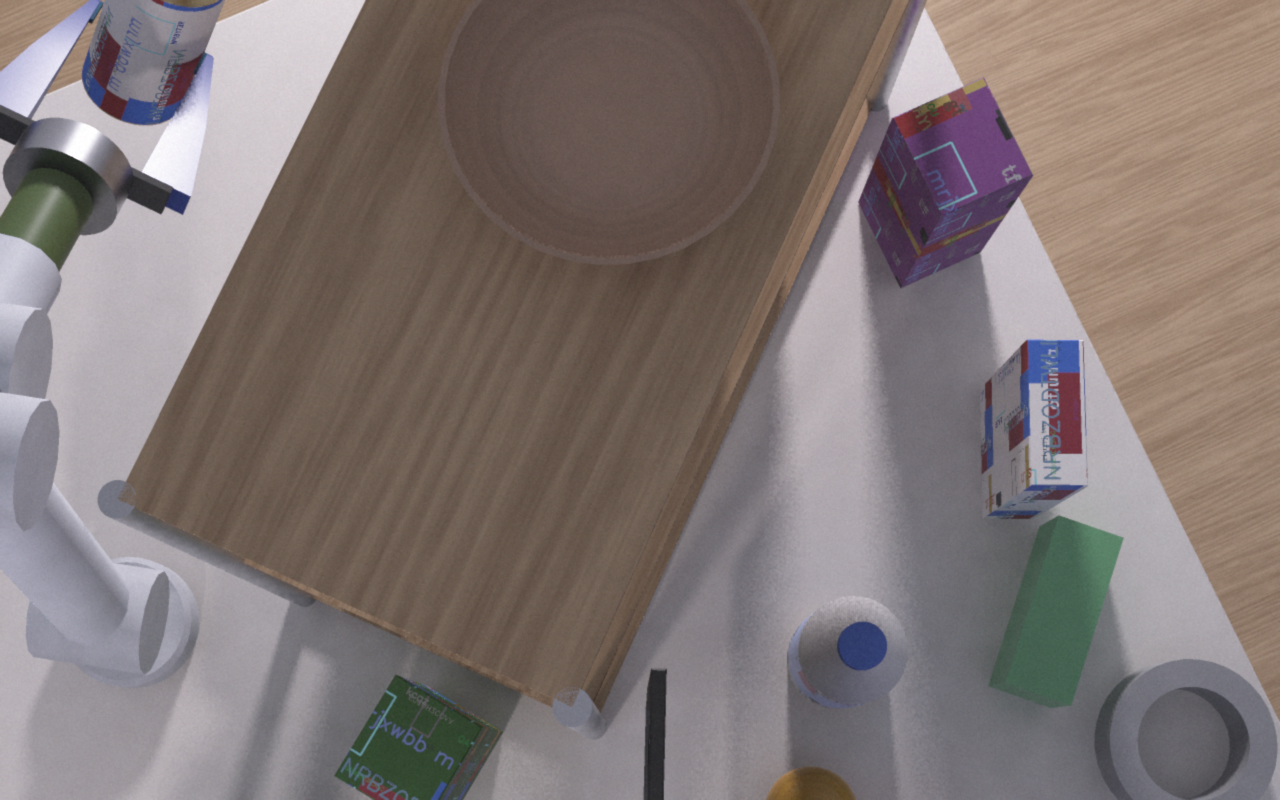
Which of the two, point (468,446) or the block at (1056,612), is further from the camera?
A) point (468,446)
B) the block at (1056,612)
B) the block at (1056,612)
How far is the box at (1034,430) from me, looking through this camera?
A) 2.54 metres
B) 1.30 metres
B) 1.30 metres
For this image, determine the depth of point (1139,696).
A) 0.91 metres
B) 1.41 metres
B) 1.41 metres
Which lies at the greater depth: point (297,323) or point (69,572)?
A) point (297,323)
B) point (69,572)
B) point (69,572)
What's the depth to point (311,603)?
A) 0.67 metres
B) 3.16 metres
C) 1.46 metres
C) 1.46 metres
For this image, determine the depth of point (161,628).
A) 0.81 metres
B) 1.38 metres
B) 1.38 metres
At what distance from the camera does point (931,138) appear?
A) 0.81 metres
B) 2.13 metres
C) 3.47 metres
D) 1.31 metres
D) 1.31 metres
